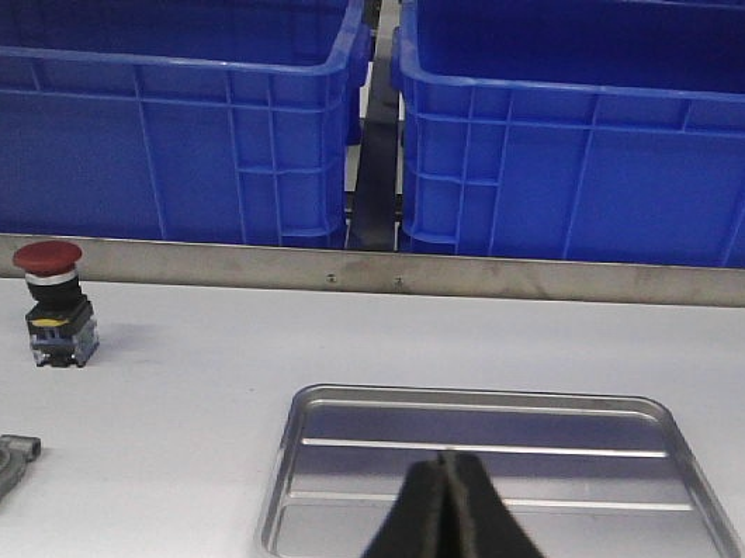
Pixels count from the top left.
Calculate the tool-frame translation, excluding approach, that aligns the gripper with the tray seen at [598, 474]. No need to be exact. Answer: 0.09 meters right / 0.15 meters down.
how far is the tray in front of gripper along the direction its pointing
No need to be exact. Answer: 0.24 meters.
